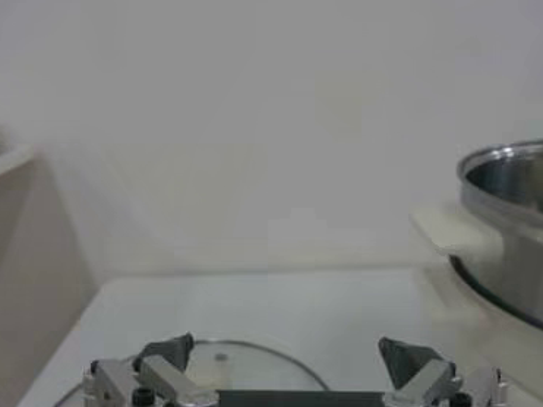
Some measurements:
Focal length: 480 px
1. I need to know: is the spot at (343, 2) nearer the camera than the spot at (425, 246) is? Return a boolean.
True
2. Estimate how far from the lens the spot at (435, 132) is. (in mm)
Roughly 652 millimetres
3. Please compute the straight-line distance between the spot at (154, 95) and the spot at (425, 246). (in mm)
Roughly 437 millimetres
